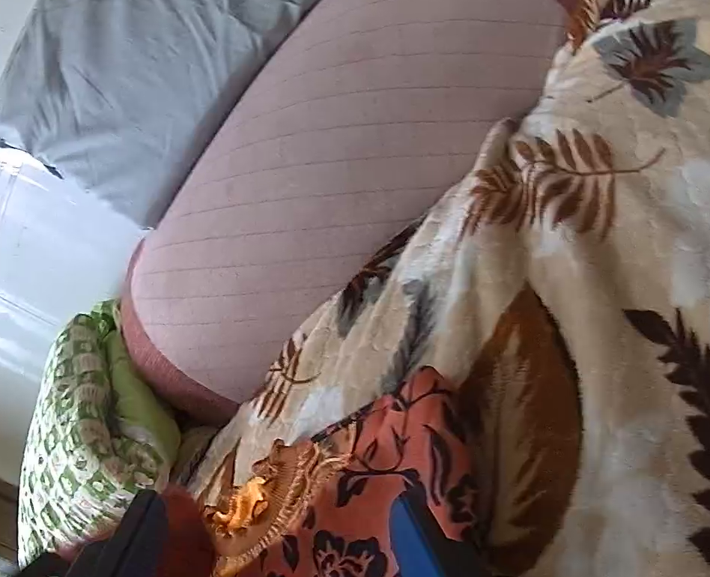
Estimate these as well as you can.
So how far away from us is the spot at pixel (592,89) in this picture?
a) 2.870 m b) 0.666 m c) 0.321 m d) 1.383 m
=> c)
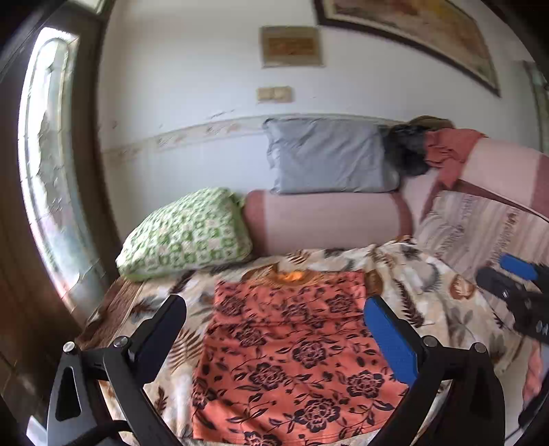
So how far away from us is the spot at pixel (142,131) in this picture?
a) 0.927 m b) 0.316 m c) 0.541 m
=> a)
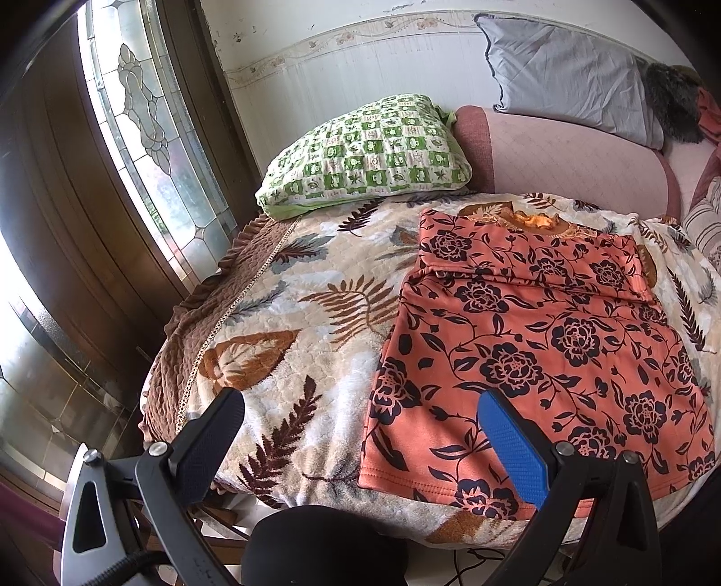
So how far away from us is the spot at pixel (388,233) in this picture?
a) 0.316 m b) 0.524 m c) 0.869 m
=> b)
